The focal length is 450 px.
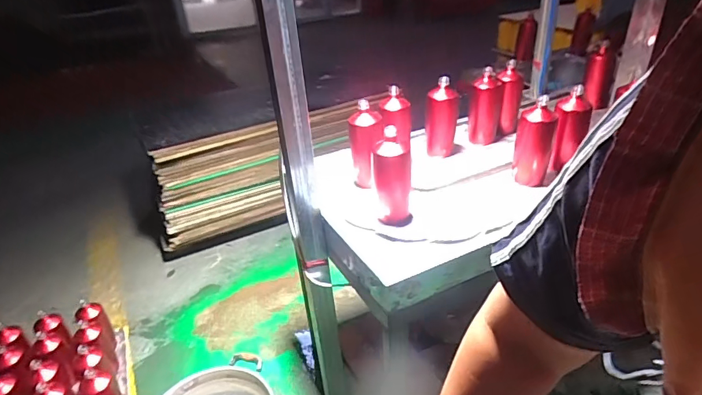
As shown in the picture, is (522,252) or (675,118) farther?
(522,252)

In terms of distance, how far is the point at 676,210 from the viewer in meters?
0.18

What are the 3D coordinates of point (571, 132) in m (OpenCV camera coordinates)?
(0.494, -0.145, 1.017)

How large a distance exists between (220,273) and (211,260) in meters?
0.12

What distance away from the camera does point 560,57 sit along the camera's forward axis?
6.274ft

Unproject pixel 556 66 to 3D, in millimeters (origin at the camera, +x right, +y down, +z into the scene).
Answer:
(864, -548, 1900)

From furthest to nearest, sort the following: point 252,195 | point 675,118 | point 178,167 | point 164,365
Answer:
point 252,195 → point 178,167 → point 164,365 → point 675,118

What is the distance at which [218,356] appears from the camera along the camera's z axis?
1531 mm

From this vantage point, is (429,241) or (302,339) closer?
(429,241)

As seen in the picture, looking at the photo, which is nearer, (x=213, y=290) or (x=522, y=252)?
(x=522, y=252)

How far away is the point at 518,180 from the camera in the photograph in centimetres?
105.2

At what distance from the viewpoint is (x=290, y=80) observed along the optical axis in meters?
0.82

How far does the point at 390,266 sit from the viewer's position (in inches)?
37.32

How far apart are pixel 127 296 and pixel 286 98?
1.37 m

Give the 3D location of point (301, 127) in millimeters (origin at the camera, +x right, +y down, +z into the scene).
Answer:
(-96, -137, 880)

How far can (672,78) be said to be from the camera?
6.83 inches

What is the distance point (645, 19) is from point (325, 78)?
1324 millimetres

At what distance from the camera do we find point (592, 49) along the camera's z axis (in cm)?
201.1

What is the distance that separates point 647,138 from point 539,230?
0.398ft

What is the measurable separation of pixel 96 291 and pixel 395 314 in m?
1.44

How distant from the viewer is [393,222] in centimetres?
94.4

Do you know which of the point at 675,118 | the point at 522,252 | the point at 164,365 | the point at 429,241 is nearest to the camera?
the point at 675,118

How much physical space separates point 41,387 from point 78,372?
0.550ft
